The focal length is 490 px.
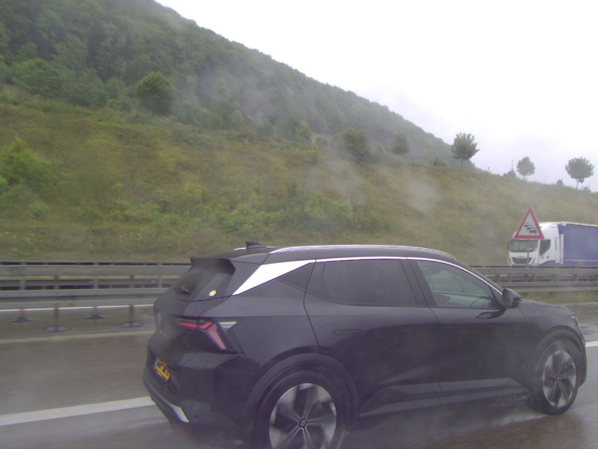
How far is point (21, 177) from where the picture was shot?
115 ft

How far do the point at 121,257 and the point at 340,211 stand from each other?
20.4m

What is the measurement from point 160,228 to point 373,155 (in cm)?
4285

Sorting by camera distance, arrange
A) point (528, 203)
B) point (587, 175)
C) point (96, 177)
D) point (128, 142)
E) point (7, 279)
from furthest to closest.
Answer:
point (128, 142)
point (96, 177)
point (528, 203)
point (587, 175)
point (7, 279)

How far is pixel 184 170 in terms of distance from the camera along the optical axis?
46.7 m

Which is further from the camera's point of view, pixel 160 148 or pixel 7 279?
pixel 160 148

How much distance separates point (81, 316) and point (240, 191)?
40769mm

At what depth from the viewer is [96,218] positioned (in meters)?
33.3

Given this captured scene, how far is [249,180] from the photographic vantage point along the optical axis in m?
49.0

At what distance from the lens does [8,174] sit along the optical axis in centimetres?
3562

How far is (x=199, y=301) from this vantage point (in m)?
3.15

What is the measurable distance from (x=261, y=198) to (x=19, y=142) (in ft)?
59.1

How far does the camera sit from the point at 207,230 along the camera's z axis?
3523 centimetres

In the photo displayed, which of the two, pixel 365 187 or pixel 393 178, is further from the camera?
pixel 393 178

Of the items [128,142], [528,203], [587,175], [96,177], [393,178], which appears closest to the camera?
[587,175]

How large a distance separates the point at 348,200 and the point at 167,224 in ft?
69.9

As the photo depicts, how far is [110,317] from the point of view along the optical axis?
285 cm

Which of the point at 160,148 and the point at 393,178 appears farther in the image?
the point at 393,178

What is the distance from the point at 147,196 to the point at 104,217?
6192 mm

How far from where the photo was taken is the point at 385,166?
67813 mm

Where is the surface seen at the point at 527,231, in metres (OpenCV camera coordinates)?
(7.34, 0.21, 15.29)

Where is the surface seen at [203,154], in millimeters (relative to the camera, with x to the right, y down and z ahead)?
(-9975, -7076, 52462)

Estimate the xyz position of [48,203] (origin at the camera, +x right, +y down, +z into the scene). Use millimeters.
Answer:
(-16875, -1304, 34056)
